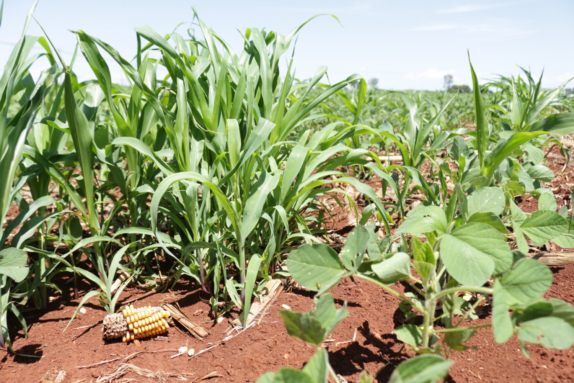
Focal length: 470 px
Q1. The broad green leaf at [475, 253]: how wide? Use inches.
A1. 2.7

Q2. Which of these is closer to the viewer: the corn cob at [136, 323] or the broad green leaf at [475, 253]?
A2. broad green leaf

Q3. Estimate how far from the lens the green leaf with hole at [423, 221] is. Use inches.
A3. 22.4

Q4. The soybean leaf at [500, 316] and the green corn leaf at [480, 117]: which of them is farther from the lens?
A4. green corn leaf

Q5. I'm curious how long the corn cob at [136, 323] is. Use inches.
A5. 4.3

